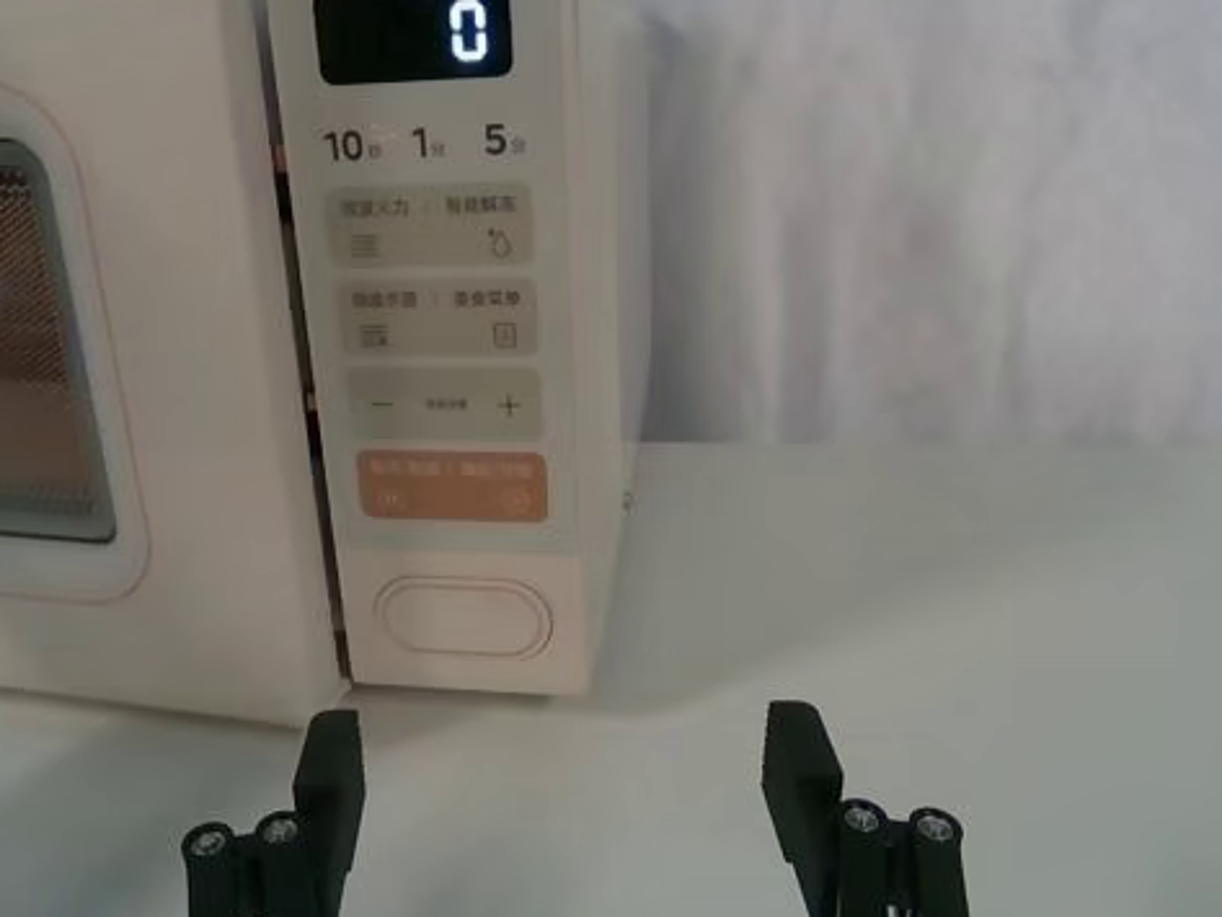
Input: How far would I have to move to get from the orange rectangular key at (458, 489) to the oval button at (461, 616) in a straight line?
[a] 27 millimeters
[b] 45 millimeters
Output: b
Input: length the orange rectangular key please
[a] 58 millimeters
[b] 82 millimeters
[c] 115 millimeters
Output: a
Input: What's the z-distance of the orange rectangular key from the camera?
[a] 784 millimeters
[b] 308 millimeters
[c] 1250 millimeters
[d] 491 millimeters
Output: b
